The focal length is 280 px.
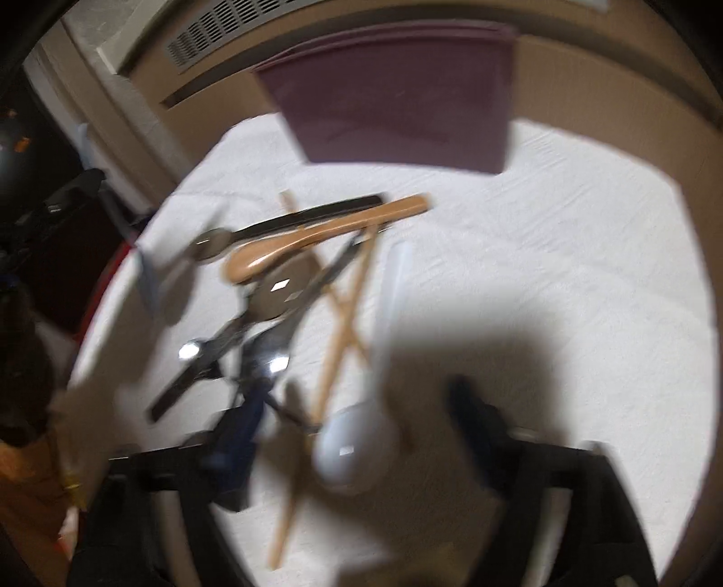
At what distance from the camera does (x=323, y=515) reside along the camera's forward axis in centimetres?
10.3

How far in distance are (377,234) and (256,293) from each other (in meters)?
0.085

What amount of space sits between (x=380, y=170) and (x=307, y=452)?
7.73 inches

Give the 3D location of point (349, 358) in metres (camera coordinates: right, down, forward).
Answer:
(-0.005, 0.026, 0.136)

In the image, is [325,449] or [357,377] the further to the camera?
[357,377]

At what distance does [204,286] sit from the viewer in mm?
191

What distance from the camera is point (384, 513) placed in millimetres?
98

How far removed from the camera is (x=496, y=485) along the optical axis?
2.47 inches

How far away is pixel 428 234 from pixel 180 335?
0.188 meters

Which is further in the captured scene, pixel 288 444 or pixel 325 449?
pixel 288 444

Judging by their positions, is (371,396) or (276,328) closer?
(371,396)

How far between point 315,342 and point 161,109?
26.03 inches

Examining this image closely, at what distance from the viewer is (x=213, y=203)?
246mm

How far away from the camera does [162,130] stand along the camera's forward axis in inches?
17.01

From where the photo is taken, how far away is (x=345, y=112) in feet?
0.531

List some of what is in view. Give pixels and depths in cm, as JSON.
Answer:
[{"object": "tan spoon", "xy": [312, 239], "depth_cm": 17.3}, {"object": "black-handled spoon", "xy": [289, 224], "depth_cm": 18.7}, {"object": "caddy", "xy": [398, 100], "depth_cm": 13.9}]

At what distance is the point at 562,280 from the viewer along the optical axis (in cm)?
12.2

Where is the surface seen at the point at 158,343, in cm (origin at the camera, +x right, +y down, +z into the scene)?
(-16.3, 3.1, 18.1)
